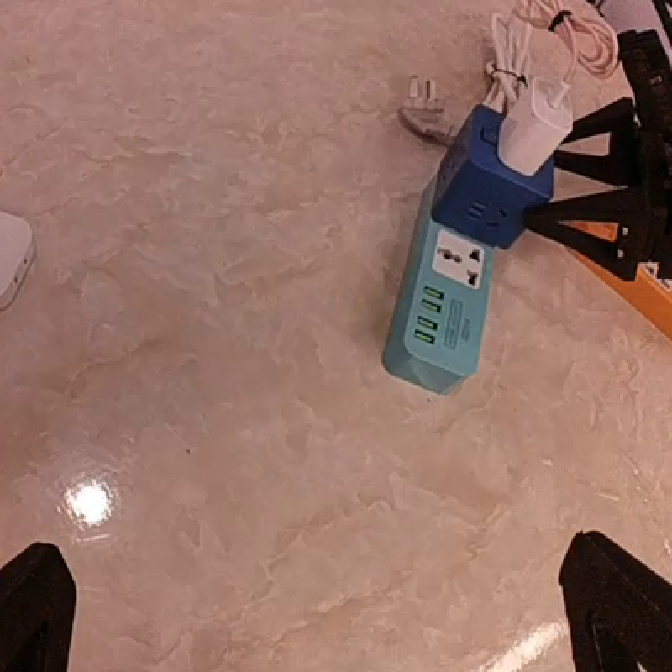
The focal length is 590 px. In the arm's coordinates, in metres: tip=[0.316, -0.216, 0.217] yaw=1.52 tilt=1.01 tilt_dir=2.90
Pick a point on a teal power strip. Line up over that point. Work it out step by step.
Teal power strip: at (441, 308)
Where the gripper would land: (198, 589)
Offset right in the picture ≈ 0.130 m
Offset up in the picture ≈ 0.155 m
Picture right, in the arm's axes = (cos(yaw), sin(yaw)) = (cos(1.52), sin(1.52)) = (0.051, 0.999)
Picture up, in the arm's axes = (-sin(yaw), cos(yaw)) = (-0.999, 0.051)
Move = offset right · picture right + offset up · picture up = 0.130 · (0.051, 0.999) + 0.155 · (-0.999, 0.051) = (-0.148, 0.138) m
Target = tip + move = (0.316, -0.216) + (-0.148, 0.138) = (0.168, -0.078) m
Distance to move = √((-0.148)² + 0.138²) = 0.202 m
Lined up already (within 0.02 m)? 0.202 ≥ 0.02, so no
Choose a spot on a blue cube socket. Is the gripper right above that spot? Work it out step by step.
Blue cube socket: at (483, 189)
Where the gripper would land: (198, 589)
Offset right in the picture ≈ 0.146 m
Offset up in the picture ≈ 0.215 m
Picture right, in the arm's axes = (cos(yaw), sin(yaw)) = (cos(1.52), sin(1.52)) = (0.051, 0.999)
Picture up, in the arm's axes = (-sin(yaw), cos(yaw)) = (-0.999, 0.051)
Move = offset right · picture right + offset up · picture up = 0.146 · (0.051, 0.999) + 0.215 · (-0.999, 0.051) = (-0.207, 0.157) m
Target = tip + move = (0.316, -0.216) + (-0.207, 0.157) = (0.109, -0.059) m
Distance to move = √((-0.207)² + 0.157²) = 0.260 m
Lined up (within 0.02 m)? 0.260 ≥ 0.02, so no
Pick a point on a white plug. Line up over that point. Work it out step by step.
White plug: at (533, 130)
Where the gripper would land: (198, 589)
Offset right in the picture ≈ 0.156 m
Offset up in the picture ≈ 0.223 m
Picture right, in the arm's axes = (cos(yaw), sin(yaw)) = (cos(1.52), sin(1.52)) = (0.051, 0.999)
Picture up, in the arm's axes = (-sin(yaw), cos(yaw)) = (-0.999, 0.051)
Move = offset right · picture right + offset up · picture up = 0.156 · (0.051, 0.999) + 0.223 · (-0.999, 0.051) = (-0.215, 0.167) m
Target = tip + move = (0.316, -0.216) + (-0.215, 0.167) = (0.101, -0.049) m
Distance to move = √((-0.215)² + 0.167²) = 0.272 m
Lined up already (within 0.02 m)? 0.272 ≥ 0.02, so no
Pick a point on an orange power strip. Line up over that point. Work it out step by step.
Orange power strip: at (667, 301)
Where the gripper would land: (198, 589)
Offset right in the picture ≈ 0.349 m
Offset up in the picture ≈ 0.188 m
Picture right, in the arm's axes = (cos(yaw), sin(yaw)) = (cos(1.52), sin(1.52)) = (0.051, 0.999)
Picture up, in the arm's axes = (-sin(yaw), cos(yaw)) = (-0.999, 0.051)
Move = offset right · picture right + offset up · picture up = 0.349 · (0.051, 0.999) + 0.188 · (-0.999, 0.051) = (-0.170, 0.358) m
Target = tip + move = (0.316, -0.216) + (-0.170, 0.358) = (0.146, 0.142) m
Distance to move = √((-0.170)² + 0.358²) = 0.396 m
Lined up already (within 0.02 m)? 0.396 ≥ 0.02, so no
